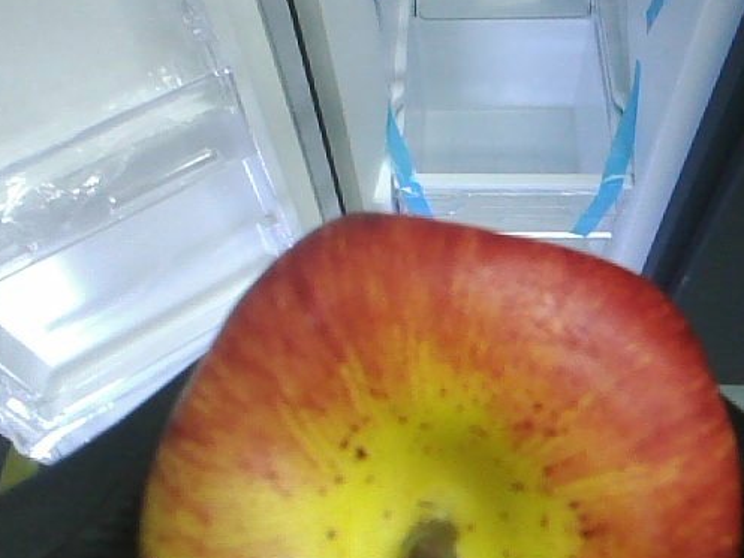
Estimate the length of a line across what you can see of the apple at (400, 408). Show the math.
Actual size ~ 6.1 cm
Opposite edges: (175, 408), (723, 408)
Size in pixels = 723 - 175 = 548 px
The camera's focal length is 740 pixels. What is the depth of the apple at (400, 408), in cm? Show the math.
Depth = focal length * actual size / size in pixels = 740 * 6.1 / 548 = 8.2 cm
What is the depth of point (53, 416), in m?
0.695
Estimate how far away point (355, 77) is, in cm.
74.6
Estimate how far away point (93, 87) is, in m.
0.505
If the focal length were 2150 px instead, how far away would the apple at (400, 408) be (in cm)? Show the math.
Depth = focal length * actual size / size in pixels = 2150 * 6.1 / 548 = 23.9 cm
